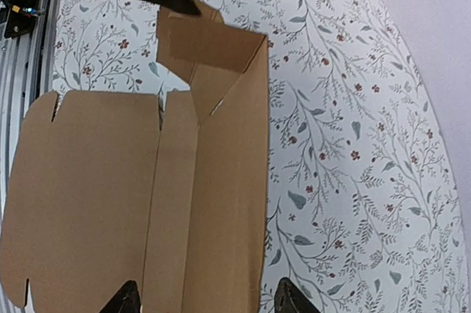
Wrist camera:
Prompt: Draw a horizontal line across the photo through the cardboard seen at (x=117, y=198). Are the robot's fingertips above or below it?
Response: below

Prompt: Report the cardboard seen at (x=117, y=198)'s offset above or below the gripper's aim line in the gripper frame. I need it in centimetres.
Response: down 14.2 centimetres

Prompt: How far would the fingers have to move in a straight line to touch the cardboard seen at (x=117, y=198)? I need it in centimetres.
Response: 32.0 centimetres

